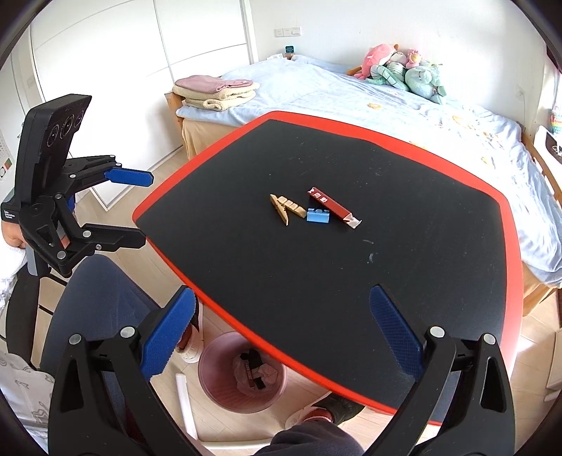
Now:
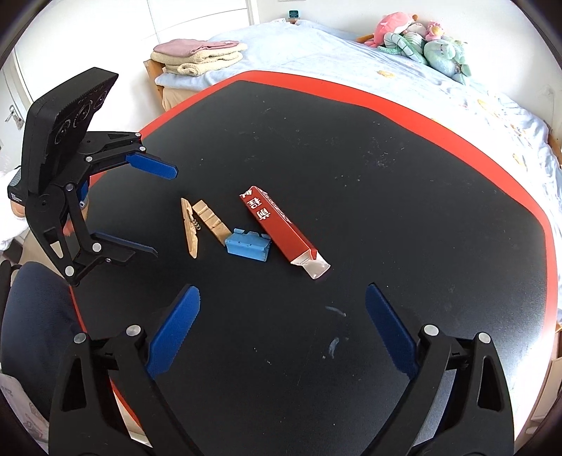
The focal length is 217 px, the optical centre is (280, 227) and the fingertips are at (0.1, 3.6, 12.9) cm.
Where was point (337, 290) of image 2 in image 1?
[366, 232]
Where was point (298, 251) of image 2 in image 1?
[346, 214]
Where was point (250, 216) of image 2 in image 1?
[316, 201]
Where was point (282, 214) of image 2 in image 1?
[333, 200]
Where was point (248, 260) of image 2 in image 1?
[318, 223]
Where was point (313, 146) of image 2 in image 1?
[338, 165]
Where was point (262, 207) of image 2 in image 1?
[322, 196]
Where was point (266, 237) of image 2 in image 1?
[327, 211]
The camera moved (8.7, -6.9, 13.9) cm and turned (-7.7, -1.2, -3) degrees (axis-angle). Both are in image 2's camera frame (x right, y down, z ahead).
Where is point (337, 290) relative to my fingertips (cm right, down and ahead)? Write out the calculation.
Same point in image 1: (366, 232)
Lens distortion: small
Without the rotation = (366, 232) rotated by (7.7, 1.2, 3) degrees = (372, 207)
Disparity in y = 207 - 290 = -83 px
Pixels from centre = 207 - 227 = -20 px
Depth = (focal length * move down - pixels from centre * move ahead) / disparity = (217 * (-6.9) - (-20) * 13.9) / (-83) = (-1497.3 - (-278)) / (-83) = -1219.3 / (-83) = 14.7 cm
Right of the camera ≈ 4.0 cm
Down from the camera ≈ 4.5 cm
From the fingertips = (right, down, depth) - fingertips = (4.0, 4.5, 14.7) - (0.1, 3.6, 12.9) = (3.9, 0.9, 1.8) cm
Between the fingers? maybe
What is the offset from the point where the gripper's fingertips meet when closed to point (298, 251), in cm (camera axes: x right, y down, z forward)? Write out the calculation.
Same point in image 1: (346, 214)
Lens distortion: small
Without the rotation = (346, 214) rotated by (7.7, 1.2, 3) degrees = (354, 188)
Disparity in y = 188 - 251 = -63 px
Pixels from centre = 188 - 227 = -39 px
Depth = (focal length * move down - pixels from centre * move ahead) / disparity = (217 * (-6.9) - (-39) * 13.9) / (-63) = (-1497.3 - (-542.1)) / (-63) = -955.2 / (-63) = 15.2 cm
Right of the camera = (x - centre x) * depth / focal length = (298 - 280) * 15.2 / 217 = 1.3 cm
Down from the camera = (y - centre y) * depth / focal length = (251 - 227) * 15.2 / 217 = 1.7 cm
From the fingertips = (right, down, depth) - fingertips = (1.3, 1.7, 15.2) - (0.1, 3.6, 12.9) = (1.2, -1.9, 2.3) cm
Between the fingers? no
